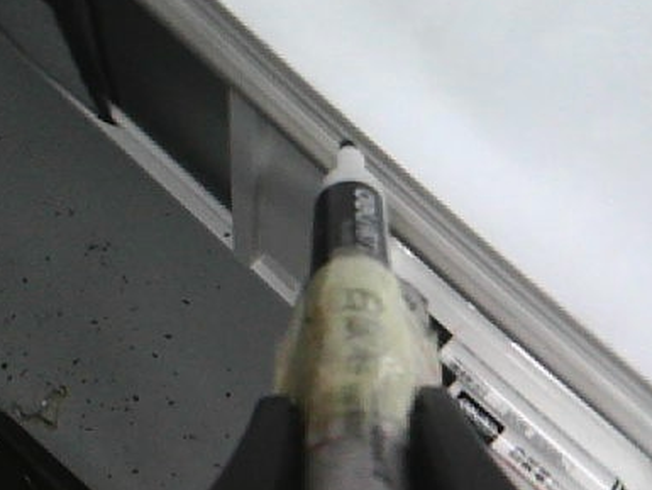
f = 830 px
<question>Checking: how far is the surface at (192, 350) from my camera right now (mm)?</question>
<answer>1079</answer>
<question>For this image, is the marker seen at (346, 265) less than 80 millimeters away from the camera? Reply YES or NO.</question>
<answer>NO</answer>
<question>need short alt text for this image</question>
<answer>Taped marker in a gripper near a white surface</answer>
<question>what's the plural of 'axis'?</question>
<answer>Axes</answer>
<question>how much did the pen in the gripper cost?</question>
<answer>Can't tell from a photo</answer>
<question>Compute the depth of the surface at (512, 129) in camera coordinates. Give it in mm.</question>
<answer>244</answer>
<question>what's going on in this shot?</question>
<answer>A gripper holds an uncapped marker wrapped in yellowish tape, pointing toward a white surface with a metal rail along its edge, with a speckled grey surface off to the left.</answer>
